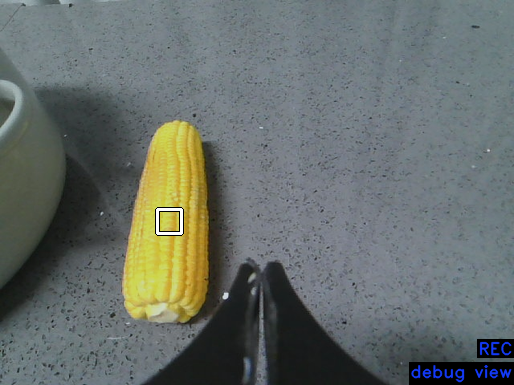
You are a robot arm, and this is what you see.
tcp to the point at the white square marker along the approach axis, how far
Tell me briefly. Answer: About 12.7 cm, forward only.
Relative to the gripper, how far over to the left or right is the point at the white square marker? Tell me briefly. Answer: Approximately 5.6 cm to the left.
